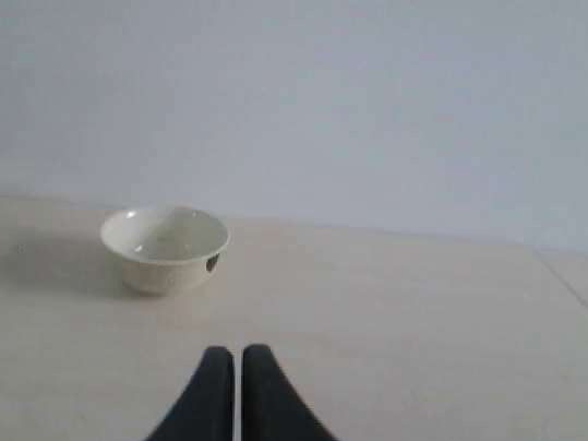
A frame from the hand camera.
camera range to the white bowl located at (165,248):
58 centimeters
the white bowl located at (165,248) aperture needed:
11 centimeters
